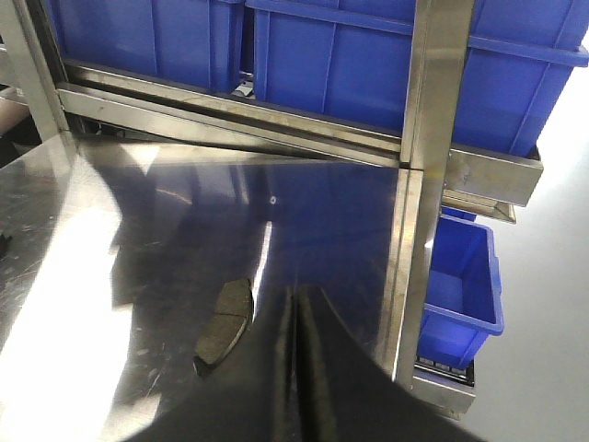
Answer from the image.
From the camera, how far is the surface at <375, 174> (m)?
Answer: 0.644
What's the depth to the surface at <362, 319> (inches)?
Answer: 16.8
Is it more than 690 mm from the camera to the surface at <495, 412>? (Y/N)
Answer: Y.
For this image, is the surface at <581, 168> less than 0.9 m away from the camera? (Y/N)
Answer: N.
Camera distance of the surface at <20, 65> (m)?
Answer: 0.738
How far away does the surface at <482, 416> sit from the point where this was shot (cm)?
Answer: 118.4
